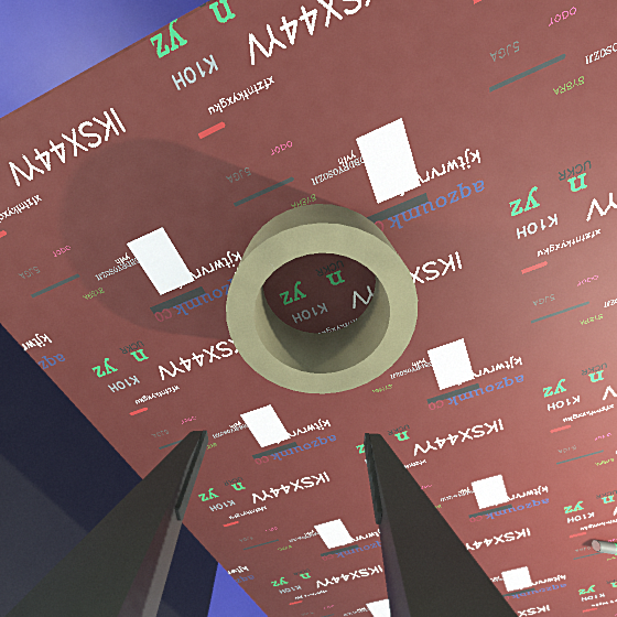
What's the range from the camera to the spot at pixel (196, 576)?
774 mm.
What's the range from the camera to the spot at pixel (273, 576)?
405 mm.
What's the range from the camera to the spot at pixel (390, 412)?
303 mm.
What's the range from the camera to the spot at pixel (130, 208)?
228 mm.
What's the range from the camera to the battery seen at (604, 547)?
372 mm.
